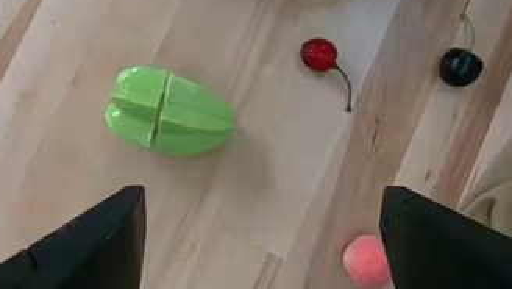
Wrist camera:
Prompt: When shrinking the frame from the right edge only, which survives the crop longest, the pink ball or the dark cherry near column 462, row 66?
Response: The pink ball

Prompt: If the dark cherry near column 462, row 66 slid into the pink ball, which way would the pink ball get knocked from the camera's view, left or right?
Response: Left

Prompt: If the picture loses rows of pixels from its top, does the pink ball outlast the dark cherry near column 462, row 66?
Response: Yes

